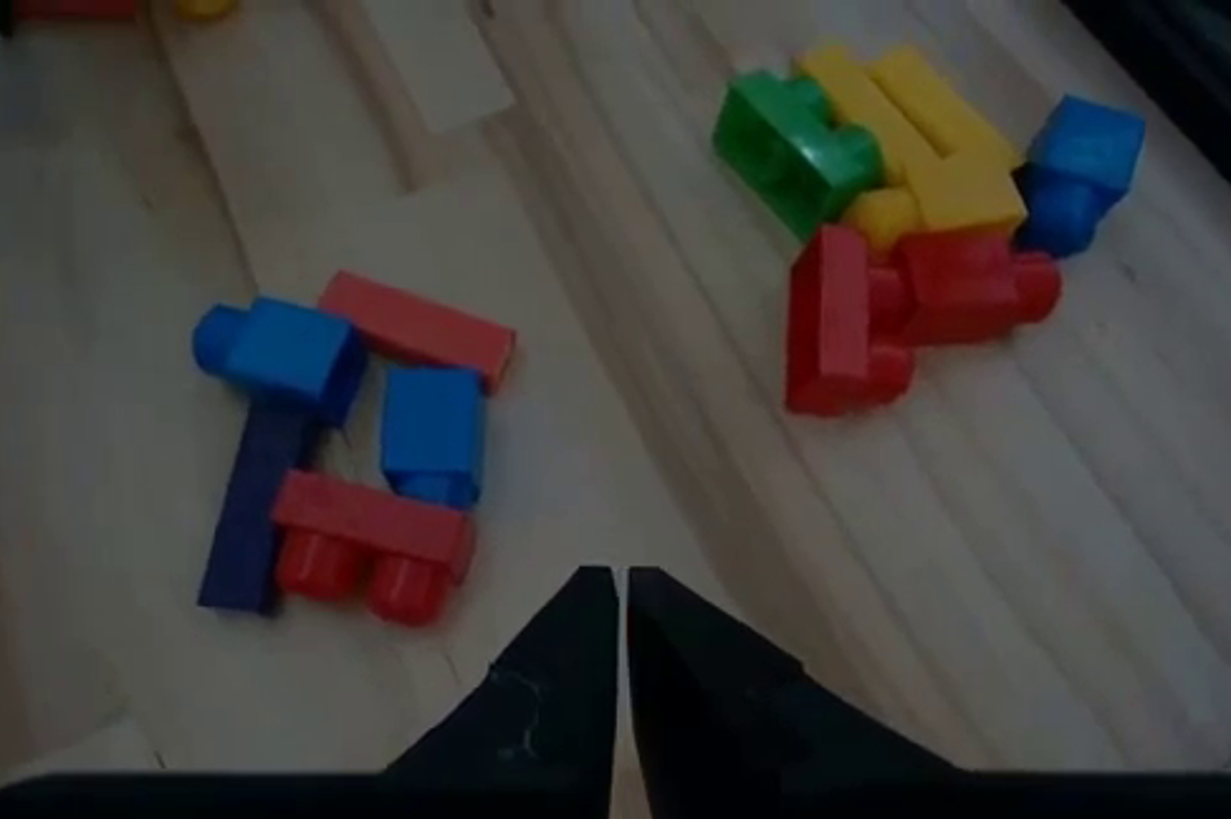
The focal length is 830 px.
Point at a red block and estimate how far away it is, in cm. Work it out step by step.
Pixel: (423, 332)
Edge pixels: (321, 295), (506, 363)
Apparent span = sqrt((506 - 321)^2 + (363 - 295)^2) = 197 px
True span ≈ 7.7 cm
Depth = focal length * true span / apparent span = 830 * 7.7 / 197 = 32.4 cm
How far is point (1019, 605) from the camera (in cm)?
28.8
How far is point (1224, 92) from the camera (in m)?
0.343
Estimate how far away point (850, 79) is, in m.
0.347
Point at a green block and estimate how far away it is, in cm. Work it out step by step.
Pixel: (805, 163)
Edge pixels: (733, 80), (848, 201)
Apparent span = sqrt((848 - 733)^2 + (201 - 80)^2) = 167 px
True span ≈ 6.7 cm
Depth = focal length * true span / apparent span = 830 * 6.7 / 167 = 33.3 cm
